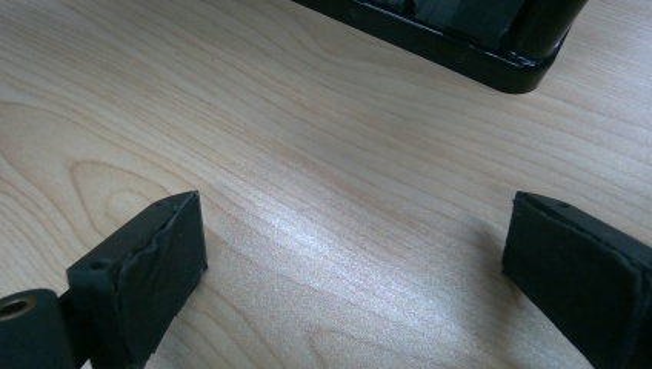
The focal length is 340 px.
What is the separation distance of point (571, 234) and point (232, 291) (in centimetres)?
8.3

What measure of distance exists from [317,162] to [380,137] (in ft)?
0.080

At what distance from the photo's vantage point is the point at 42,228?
0.103 m

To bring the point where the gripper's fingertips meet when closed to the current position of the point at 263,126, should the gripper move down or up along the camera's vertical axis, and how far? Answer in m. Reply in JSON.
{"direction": "up", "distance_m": 0.027}

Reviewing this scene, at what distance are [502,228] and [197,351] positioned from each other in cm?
9.4

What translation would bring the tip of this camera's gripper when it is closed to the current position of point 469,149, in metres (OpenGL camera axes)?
(0.041, 0.018, -0.004)

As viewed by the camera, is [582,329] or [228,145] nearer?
[582,329]

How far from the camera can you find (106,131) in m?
0.121

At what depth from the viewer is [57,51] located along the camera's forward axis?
0.140 m

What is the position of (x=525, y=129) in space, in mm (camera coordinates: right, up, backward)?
(72, 20, -120)

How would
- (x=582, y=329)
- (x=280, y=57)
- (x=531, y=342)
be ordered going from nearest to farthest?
(x=582, y=329) → (x=531, y=342) → (x=280, y=57)

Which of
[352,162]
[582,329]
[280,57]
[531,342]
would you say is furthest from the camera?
[280,57]

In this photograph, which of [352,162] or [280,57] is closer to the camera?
[352,162]

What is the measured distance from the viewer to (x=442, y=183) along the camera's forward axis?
110 mm

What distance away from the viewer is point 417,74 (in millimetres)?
133

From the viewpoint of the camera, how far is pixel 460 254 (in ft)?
0.324

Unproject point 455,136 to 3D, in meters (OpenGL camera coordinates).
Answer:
(0.046, 0.017, -0.119)

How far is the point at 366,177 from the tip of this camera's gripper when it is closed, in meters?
0.010

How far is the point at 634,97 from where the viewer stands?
0.416 ft

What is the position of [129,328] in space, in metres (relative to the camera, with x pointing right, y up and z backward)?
(-0.033, -0.025, -0.056)

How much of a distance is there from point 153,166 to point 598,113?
0.532 ft

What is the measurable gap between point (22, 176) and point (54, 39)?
7.0cm

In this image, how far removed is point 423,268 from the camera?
3.82 inches

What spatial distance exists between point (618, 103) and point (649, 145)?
0.063 feet

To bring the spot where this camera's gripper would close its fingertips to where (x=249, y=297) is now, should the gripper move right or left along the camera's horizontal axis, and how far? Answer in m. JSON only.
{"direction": "left", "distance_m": 0.030}

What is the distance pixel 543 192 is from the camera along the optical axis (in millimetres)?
108
